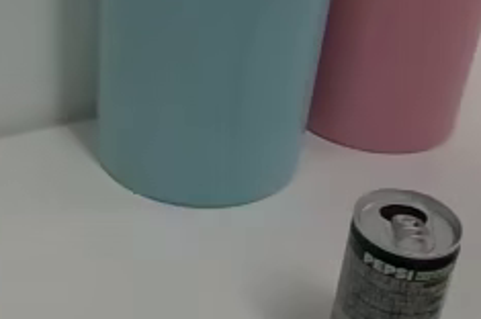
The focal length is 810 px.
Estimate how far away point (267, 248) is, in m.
0.516
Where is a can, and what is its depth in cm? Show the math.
Pixel: (398, 299)
Edge pixels: (335, 290), (441, 313)
Apparent span = √((441 - 335)² + (313 - 290)²) = 108 px
Physical span ≈ 5.2 cm
Distance from the camera = focal length · physical span / apparent span = 810 · 5.2 / 108 = 39.0 cm
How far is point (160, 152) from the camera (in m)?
0.529
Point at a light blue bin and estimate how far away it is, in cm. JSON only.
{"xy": [211, 11], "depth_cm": 48.4}
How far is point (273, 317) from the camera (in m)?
0.460
